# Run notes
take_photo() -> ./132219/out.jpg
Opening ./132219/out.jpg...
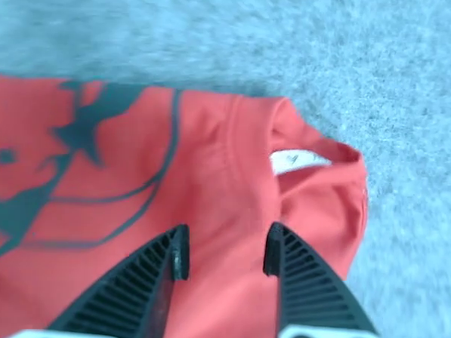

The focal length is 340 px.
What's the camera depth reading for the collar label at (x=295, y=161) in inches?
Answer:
The camera is 6.1 inches from the collar label at (x=295, y=161).
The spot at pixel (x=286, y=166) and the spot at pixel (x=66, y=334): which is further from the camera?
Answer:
The spot at pixel (x=286, y=166) lies farther out.
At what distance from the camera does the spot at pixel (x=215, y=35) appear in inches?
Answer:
It's roughly 7.2 inches from the lens.
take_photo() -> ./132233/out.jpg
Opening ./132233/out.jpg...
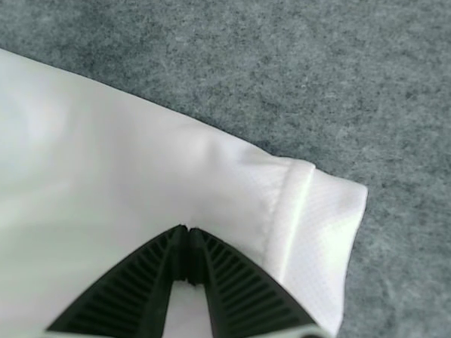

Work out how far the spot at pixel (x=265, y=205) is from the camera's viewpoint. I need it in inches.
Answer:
About 4.8 inches from the camera.
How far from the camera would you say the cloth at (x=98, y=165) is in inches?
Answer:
I'd estimate 5.5 inches.
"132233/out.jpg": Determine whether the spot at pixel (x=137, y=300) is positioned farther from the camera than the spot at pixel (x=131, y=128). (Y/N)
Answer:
N
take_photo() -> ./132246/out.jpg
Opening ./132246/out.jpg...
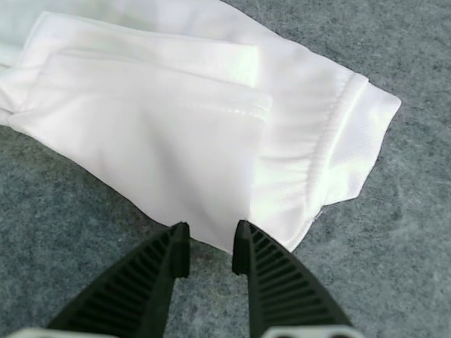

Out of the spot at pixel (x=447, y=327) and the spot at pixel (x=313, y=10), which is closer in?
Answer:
That would be the spot at pixel (x=447, y=327).
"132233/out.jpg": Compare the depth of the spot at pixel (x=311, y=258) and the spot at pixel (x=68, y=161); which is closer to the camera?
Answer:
Looks like the spot at pixel (x=311, y=258).
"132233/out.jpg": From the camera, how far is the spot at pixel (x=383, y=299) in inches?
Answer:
It's roughly 5.3 inches from the lens.
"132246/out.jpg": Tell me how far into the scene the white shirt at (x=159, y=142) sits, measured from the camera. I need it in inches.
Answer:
Close to 5.8 inches.
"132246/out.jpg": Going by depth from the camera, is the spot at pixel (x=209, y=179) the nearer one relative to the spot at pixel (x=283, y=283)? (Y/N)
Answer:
N
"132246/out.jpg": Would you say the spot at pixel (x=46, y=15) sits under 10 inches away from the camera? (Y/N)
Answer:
Y
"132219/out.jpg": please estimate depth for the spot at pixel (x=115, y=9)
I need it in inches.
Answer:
Somewhere near 7.2 inches.
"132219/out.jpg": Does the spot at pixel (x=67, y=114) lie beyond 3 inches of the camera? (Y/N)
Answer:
Y
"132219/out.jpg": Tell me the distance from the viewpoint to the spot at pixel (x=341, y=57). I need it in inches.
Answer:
Around 7.2 inches.
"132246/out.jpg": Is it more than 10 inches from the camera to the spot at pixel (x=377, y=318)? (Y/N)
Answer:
N
